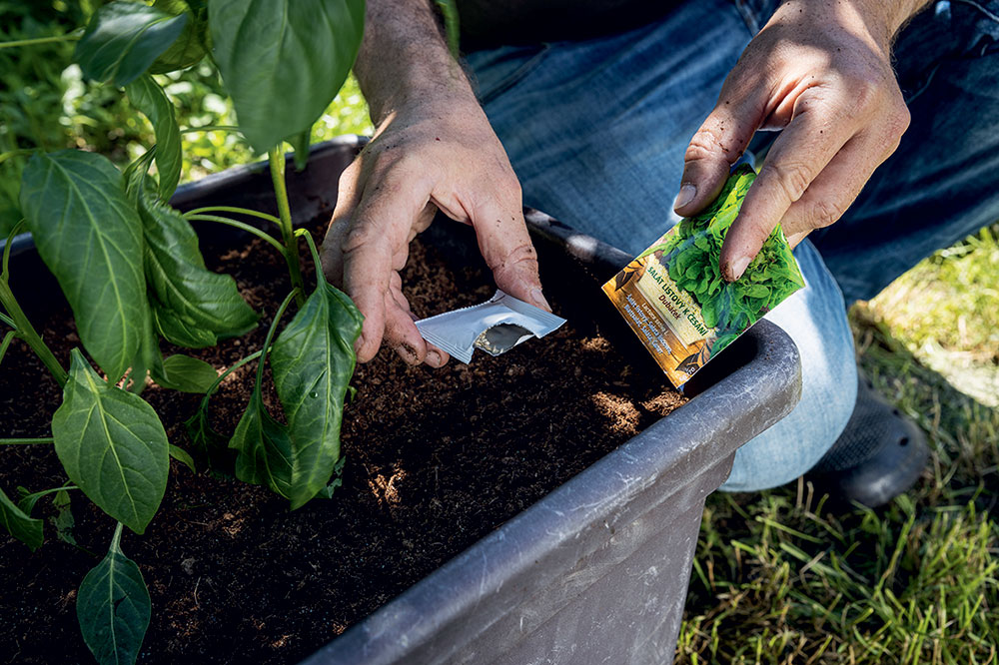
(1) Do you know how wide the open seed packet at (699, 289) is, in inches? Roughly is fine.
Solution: Close to 3 inches.
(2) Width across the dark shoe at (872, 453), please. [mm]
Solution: The dark shoe at (872, 453): about 95 millimeters.
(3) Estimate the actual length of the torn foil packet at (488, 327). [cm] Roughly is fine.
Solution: It comes to about 9 centimeters.
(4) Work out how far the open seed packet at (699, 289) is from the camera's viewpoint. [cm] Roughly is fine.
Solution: About 63 centimeters.
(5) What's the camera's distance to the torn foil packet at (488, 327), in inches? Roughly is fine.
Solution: Maybe 25 inches.
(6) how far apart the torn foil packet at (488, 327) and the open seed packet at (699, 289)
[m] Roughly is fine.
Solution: It's about 0.13 meters.
